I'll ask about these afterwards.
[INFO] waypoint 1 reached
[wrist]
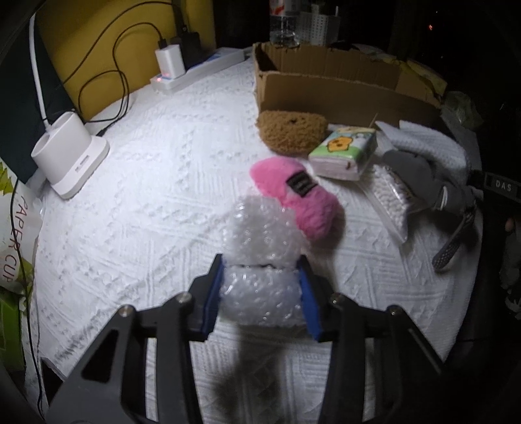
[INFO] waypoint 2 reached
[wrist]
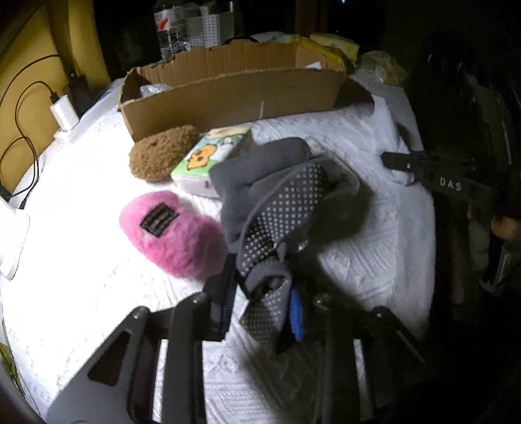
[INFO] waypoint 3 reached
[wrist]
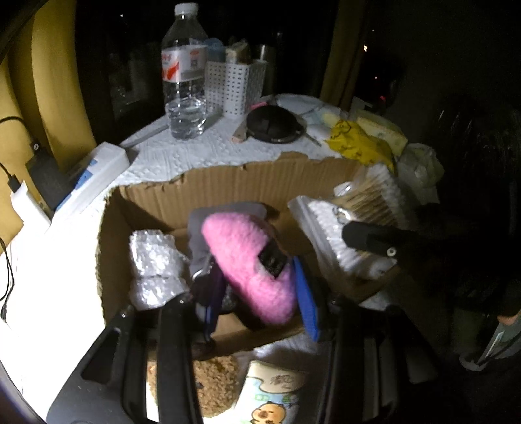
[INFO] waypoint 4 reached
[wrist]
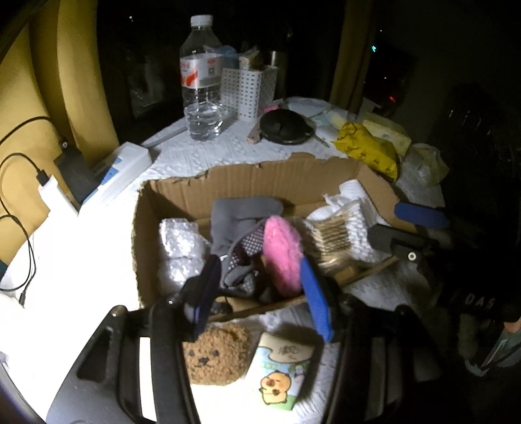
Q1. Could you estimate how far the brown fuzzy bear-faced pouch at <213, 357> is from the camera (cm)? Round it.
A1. 12

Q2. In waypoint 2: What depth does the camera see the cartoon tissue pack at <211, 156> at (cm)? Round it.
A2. 14

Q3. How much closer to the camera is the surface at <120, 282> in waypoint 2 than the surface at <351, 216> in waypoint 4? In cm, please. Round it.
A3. 6

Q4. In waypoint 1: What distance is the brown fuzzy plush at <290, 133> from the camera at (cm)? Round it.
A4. 17

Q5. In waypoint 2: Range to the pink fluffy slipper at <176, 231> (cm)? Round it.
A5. 11

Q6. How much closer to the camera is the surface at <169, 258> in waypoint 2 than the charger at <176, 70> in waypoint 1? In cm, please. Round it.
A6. 14

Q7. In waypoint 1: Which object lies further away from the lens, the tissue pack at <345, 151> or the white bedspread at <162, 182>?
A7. white bedspread

